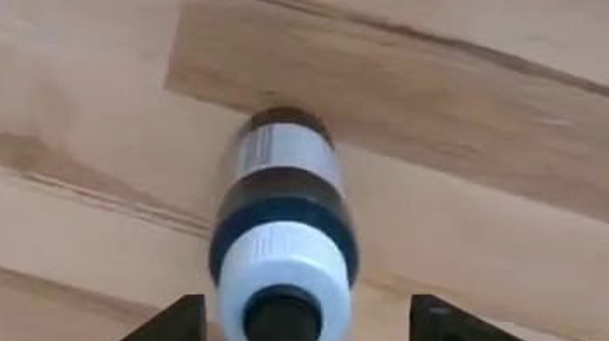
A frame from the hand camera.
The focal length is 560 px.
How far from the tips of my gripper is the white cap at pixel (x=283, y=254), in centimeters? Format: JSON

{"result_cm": 1.4}

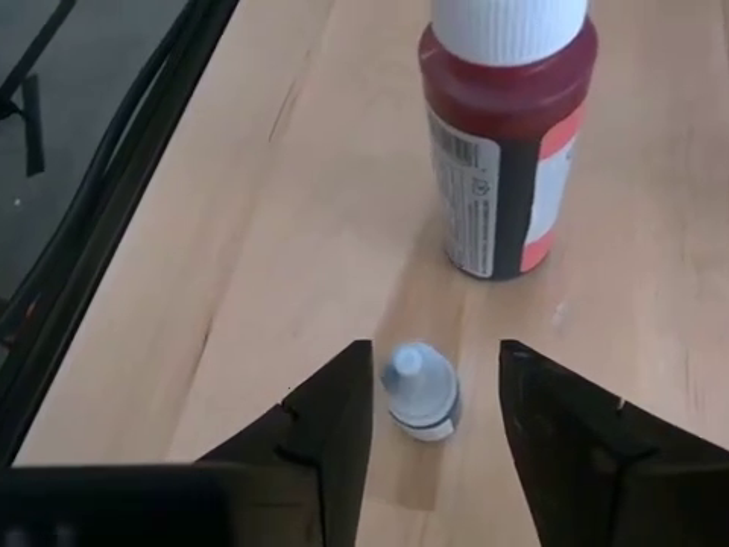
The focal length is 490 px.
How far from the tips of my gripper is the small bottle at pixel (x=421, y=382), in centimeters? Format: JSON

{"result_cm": 0.8}

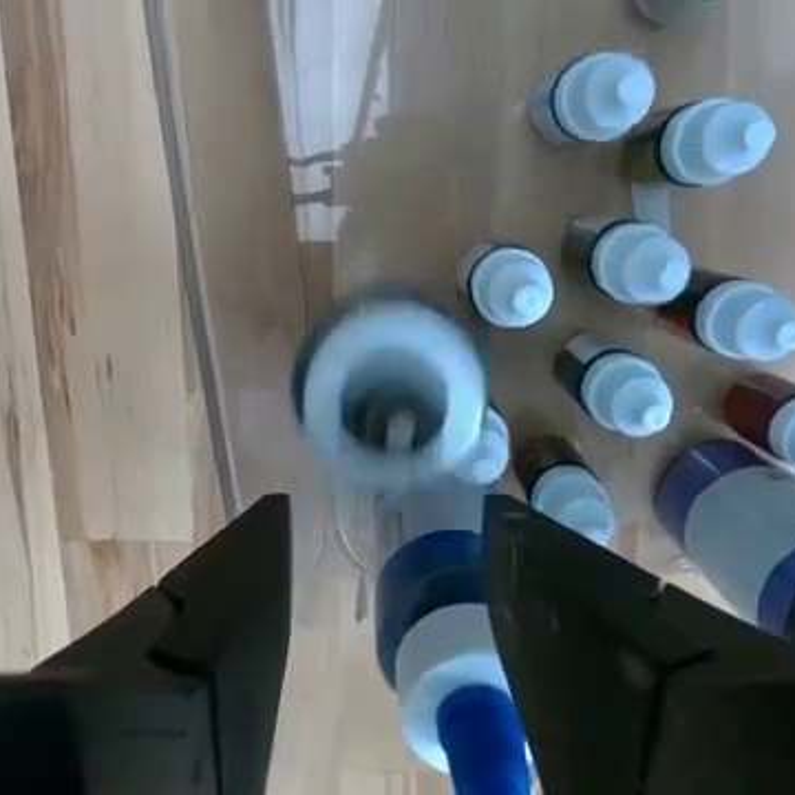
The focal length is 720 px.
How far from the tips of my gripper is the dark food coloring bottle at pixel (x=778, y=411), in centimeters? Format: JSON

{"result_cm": 12.3}

